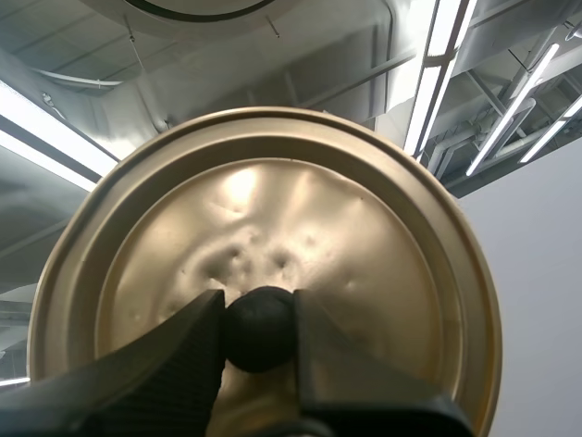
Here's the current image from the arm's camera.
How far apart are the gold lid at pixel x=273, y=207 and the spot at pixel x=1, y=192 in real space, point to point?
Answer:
1.87m
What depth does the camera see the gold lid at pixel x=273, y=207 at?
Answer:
0.15m
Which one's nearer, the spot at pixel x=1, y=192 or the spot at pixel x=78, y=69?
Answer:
the spot at pixel x=78, y=69
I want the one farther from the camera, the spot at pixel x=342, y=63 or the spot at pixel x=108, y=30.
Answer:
the spot at pixel x=342, y=63
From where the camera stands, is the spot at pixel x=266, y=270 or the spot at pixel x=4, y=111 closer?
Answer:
the spot at pixel x=266, y=270
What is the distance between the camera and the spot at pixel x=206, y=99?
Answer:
1.58m
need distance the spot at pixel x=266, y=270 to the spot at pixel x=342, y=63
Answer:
1.67m
